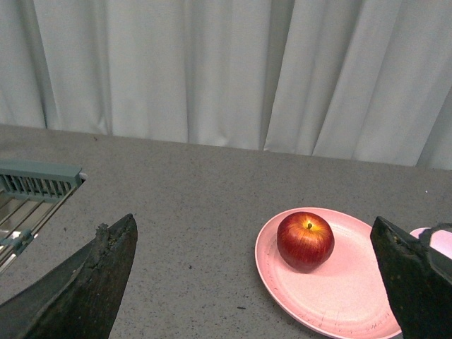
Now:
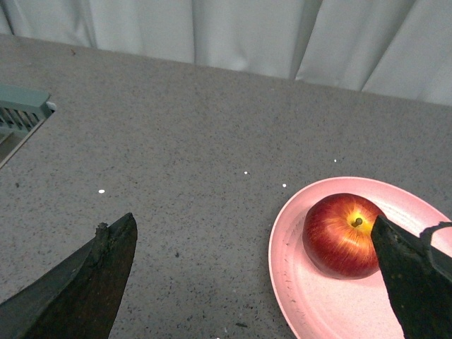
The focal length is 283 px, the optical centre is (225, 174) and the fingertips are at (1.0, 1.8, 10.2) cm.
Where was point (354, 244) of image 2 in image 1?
[307, 238]
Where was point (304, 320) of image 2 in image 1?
[284, 299]
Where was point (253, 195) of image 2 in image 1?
[240, 226]
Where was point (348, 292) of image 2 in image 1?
[313, 281]
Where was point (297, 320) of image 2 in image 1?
[281, 299]
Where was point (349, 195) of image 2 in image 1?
[303, 212]
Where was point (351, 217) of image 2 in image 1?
[305, 223]
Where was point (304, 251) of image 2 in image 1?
[280, 256]
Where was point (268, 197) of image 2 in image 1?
[252, 227]
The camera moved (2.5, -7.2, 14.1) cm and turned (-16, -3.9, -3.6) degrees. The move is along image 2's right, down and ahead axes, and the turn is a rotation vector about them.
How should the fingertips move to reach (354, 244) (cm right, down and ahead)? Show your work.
Match in image 1: (307, 238)
Lens distortion: small
Corrected for the turn = (307, 238) rotated by (16, 3.9, 3.6) degrees = (324, 164)
Parallax in y = 164 - 244 = -80 px
Pixels from centre = 164 - 174 = -10 px
Depth = (focal length × move down - pixels from centre × move ahead) / parallax = (283 × (-7.2) - (-10) × 14.1) / (-80) = (-2037.6 - (-141)) / (-80) = -1896.6 / (-80) = 23.7 cm
Right of the camera = (x - centre x) × depth / focal length = (354 - 225) × 23.7 / 283 = 10.8 cm
Down from the camera = (y - centre y) × depth / focal length = (244 - 174) × 23.7 / 283 = 5.9 cm
Offset = (right, down, depth) - fingertips = (10.8, 5.9, 23.7) - (1.0, 1.8, 10.2) = (9.8, 4.1, 13.5) cm
Would the fingertips close on that exact spot? no
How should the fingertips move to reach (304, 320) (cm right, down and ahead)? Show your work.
Match in image 1: (284, 299)
Lens distortion: small
Corrected for the turn = (284, 299) rotated by (16, 3.9, 3.6) degrees = (294, 218)
Parallax in y = 218 - 320 = -102 px
Pixels from centre = 218 - 174 = 44 px
Depth = (focal length × move down - pixels from centre × move ahead) / parallax = (283 × (-7.2) - 44 × 14.1) / (-102) = (-2037.6 - 620.4) / (-102) = -2658 / (-102) = 26.1 cm
Right of the camera ≈ 7.4 cm
Down from the camera ≈ 13.6 cm
Offset = (right, down, depth) - fingertips = (7.4, 13.6, 26.1) - (1.0, 1.8, 10.2) = (6.4, 11.8, 15.9) cm
Would the fingertips close on that exact spot? no
